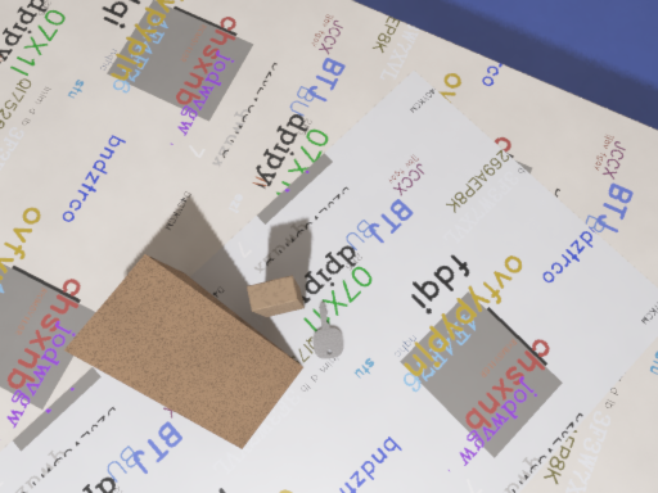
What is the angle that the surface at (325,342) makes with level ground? 0°
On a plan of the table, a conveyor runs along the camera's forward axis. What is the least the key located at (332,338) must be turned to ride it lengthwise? 6°
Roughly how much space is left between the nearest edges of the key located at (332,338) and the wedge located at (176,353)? 0.014 meters
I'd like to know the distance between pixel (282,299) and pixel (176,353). 0.092 meters
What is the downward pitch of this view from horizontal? 79°
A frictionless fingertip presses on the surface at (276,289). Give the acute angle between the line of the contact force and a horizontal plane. 90°
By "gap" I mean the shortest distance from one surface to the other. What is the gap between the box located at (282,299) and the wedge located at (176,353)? 0.014 meters
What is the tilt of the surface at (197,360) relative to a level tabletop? 34°
